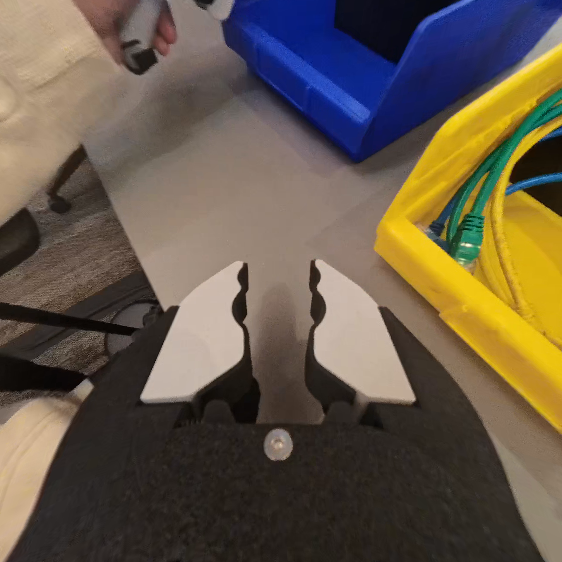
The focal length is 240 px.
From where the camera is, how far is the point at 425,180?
123 millimetres

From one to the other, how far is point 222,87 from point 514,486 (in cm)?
41.3

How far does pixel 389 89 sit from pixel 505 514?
0.209 meters

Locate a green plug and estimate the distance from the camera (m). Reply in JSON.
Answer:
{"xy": [467, 246], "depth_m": 0.140}

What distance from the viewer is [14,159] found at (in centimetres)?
15.8

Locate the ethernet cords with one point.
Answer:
[474,212]

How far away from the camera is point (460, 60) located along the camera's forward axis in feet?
0.596

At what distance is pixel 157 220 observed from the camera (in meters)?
0.206

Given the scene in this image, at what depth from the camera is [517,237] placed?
0.190 metres

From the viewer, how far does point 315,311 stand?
4.12 inches

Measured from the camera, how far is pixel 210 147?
23.6 centimetres

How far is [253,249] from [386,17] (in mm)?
291

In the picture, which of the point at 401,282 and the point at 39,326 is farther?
the point at 39,326

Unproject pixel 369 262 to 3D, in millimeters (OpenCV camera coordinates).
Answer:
(70, -15, 187)

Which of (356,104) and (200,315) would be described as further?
(356,104)

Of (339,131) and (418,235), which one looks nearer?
(418,235)

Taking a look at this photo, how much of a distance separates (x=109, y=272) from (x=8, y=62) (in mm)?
950

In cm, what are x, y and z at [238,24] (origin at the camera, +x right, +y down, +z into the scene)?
(-4.0, -24.3, 22.3)

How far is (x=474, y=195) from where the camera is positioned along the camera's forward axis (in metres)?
0.204

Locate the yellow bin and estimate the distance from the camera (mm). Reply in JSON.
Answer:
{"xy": [431, 291], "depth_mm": 139}
